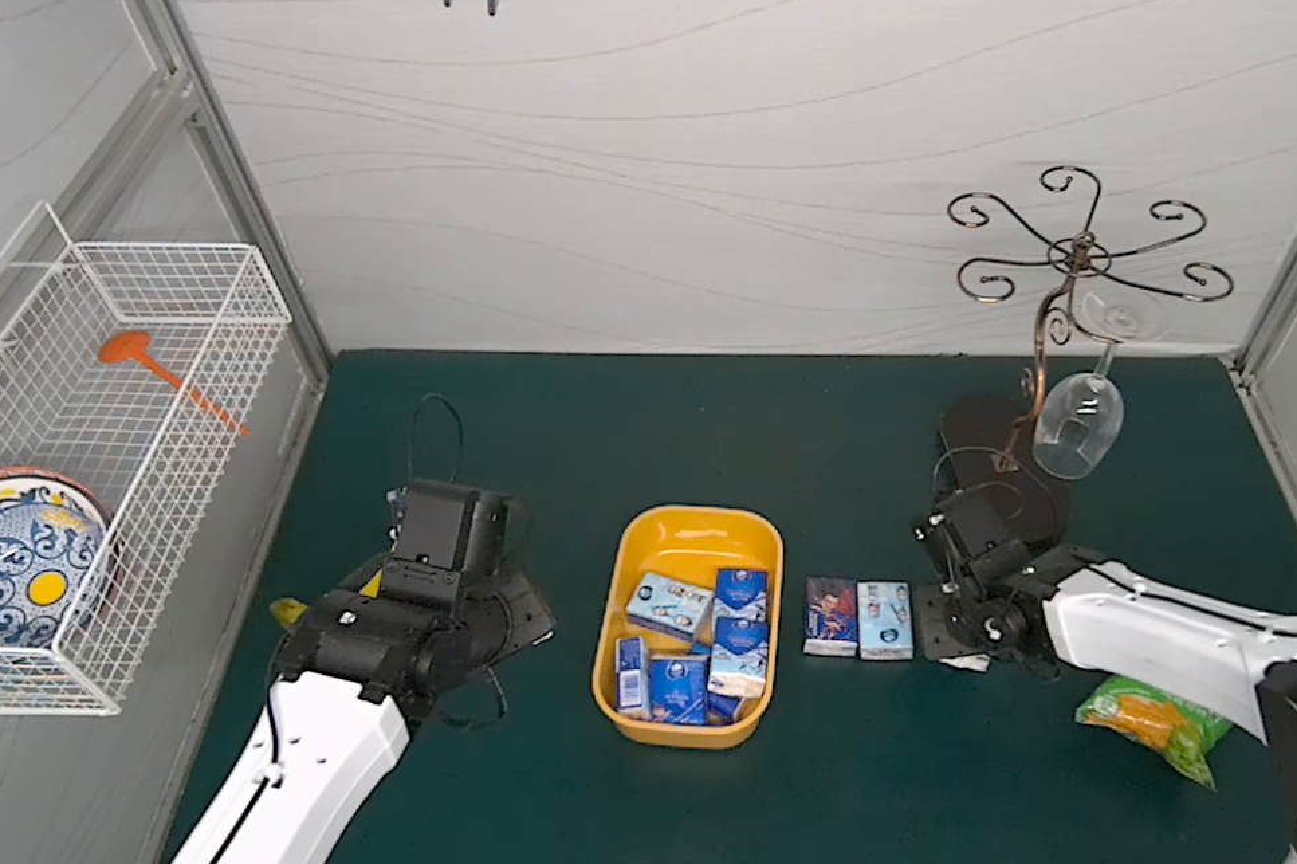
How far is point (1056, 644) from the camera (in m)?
0.67
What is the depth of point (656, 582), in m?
1.00
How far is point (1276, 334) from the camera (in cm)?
120.7
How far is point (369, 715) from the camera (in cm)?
50.1
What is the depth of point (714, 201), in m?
1.10
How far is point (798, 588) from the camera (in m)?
0.99
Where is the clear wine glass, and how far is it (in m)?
(1079, 425), 0.907 m
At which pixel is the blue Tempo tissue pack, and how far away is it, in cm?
(676, 686), 89.4 cm
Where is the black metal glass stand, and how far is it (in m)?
(987, 444), 1.115 m
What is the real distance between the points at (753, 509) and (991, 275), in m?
0.34
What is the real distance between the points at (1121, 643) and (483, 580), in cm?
40.1
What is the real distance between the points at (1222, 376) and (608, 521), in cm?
79.7
